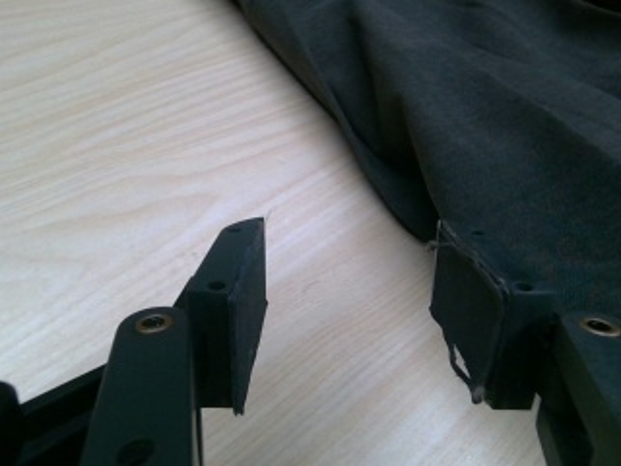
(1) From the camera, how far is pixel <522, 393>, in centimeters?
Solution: 7.7cm
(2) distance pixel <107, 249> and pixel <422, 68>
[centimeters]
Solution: 16.5cm
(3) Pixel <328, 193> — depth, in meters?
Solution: 0.202m
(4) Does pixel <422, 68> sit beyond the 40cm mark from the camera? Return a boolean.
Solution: false
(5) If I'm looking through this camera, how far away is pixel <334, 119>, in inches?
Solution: 9.2in
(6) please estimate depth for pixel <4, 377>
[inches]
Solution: 5.1in
